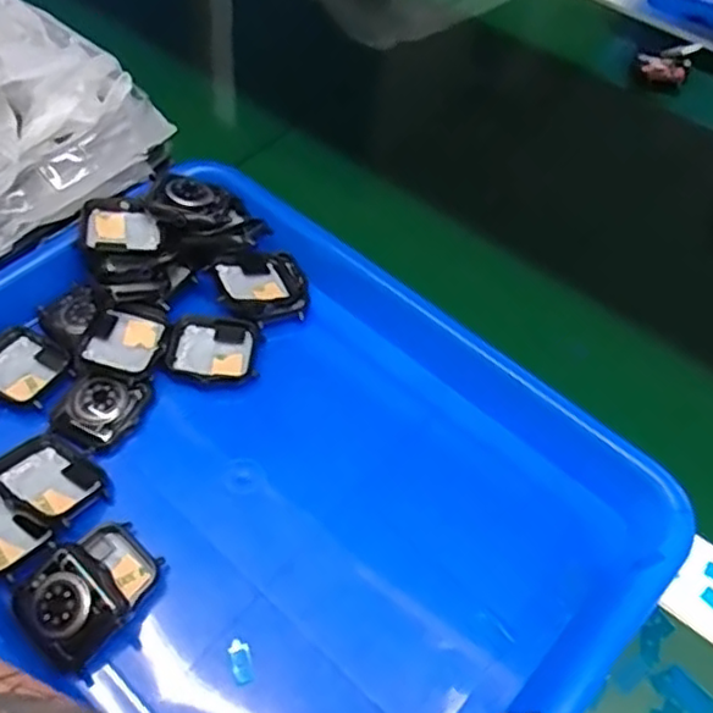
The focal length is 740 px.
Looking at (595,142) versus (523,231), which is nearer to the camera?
(595,142)

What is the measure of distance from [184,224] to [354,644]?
0.225 m

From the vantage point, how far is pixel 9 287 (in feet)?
1.230

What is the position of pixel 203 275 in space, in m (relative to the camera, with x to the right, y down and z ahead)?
(-0.082, -0.044, 0.395)

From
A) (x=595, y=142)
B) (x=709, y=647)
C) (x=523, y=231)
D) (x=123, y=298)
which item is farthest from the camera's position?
(x=523, y=231)

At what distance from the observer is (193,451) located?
0.349 m

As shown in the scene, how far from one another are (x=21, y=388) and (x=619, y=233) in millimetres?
1381

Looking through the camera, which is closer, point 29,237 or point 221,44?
point 29,237

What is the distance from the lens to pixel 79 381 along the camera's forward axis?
1.173ft

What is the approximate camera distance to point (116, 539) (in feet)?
1.045

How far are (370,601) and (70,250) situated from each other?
234 mm

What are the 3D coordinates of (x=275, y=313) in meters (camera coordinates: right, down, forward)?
(-0.043, -0.023, 0.386)

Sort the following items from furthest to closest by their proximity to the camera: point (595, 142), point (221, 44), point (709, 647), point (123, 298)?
point (595, 142), point (221, 44), point (123, 298), point (709, 647)

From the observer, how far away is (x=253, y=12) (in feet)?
3.099

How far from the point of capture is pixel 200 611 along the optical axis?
1.009ft

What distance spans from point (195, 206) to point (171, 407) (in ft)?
0.357

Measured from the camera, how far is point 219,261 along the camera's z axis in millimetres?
391

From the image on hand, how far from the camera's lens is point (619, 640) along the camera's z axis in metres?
0.286

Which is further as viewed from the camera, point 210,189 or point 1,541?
point 210,189

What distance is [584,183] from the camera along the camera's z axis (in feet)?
5.157

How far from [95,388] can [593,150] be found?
1.402m

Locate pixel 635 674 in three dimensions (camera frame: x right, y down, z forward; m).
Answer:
(0.116, 0.132, 0.305)

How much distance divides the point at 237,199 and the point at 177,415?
5.13 inches
